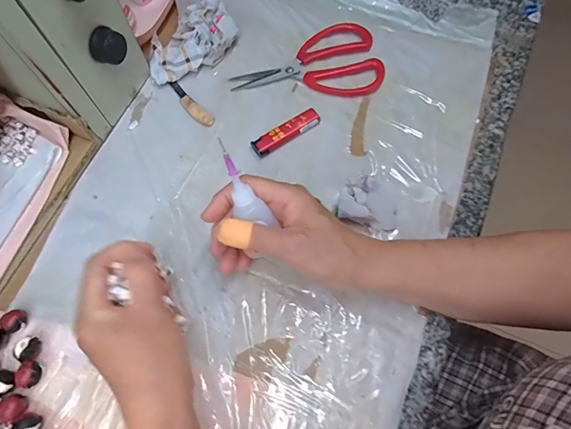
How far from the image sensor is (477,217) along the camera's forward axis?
0.384 metres

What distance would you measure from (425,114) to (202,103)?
240 millimetres

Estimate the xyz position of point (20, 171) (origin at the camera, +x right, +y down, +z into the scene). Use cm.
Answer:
(-25.8, -4.2, 38.3)

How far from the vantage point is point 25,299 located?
35.9 cm

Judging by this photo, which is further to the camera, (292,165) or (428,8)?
(428,8)

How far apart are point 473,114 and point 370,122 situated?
0.112 metres

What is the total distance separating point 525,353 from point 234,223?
1.085 ft

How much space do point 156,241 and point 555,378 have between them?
32.4 centimetres

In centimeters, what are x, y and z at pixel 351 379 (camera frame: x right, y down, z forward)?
(5.5, 13.6, 32.4)

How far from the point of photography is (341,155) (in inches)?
15.84

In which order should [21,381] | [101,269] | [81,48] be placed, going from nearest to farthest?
[101,269] < [21,381] < [81,48]

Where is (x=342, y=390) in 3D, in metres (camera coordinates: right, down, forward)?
(0.046, 0.143, 0.320)

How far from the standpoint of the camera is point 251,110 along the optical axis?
0.425m

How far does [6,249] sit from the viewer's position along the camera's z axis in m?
0.357

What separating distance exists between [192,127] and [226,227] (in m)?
0.173

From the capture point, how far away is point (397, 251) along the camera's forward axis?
0.303 meters

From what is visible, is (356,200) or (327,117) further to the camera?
(327,117)

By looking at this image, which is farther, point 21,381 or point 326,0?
point 326,0

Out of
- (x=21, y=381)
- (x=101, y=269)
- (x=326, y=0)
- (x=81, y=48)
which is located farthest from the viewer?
(x=326, y=0)

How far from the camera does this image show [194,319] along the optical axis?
0.343 meters

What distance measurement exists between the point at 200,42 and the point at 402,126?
24.0cm

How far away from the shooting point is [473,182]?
400 millimetres

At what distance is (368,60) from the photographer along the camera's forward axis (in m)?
0.435
